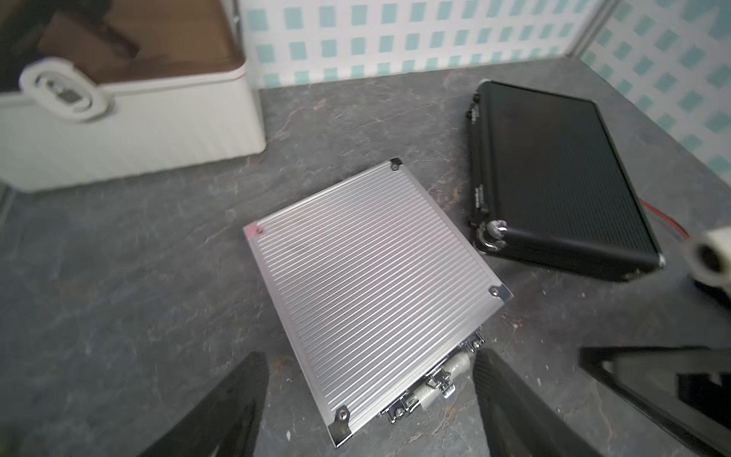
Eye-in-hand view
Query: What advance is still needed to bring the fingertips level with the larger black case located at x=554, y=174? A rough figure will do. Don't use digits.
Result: eleven inches
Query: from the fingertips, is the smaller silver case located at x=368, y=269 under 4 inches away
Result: no
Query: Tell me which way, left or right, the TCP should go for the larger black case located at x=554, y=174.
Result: right
